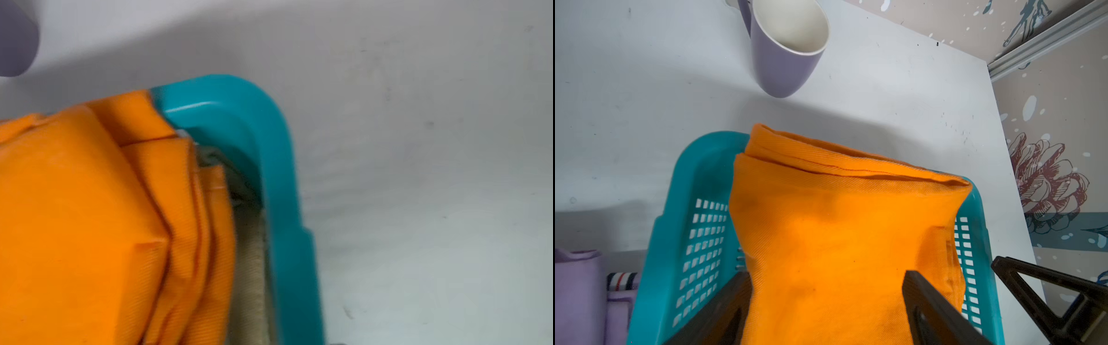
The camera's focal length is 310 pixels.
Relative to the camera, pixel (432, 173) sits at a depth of 20.7 cm.
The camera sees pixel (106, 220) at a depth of 12.9 cm.
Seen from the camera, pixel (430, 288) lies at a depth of 19.8 cm.
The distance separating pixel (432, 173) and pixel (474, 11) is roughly 10.0 cm.
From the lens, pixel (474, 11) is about 21.7 cm away.
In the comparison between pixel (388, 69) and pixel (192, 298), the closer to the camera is pixel (192, 298).
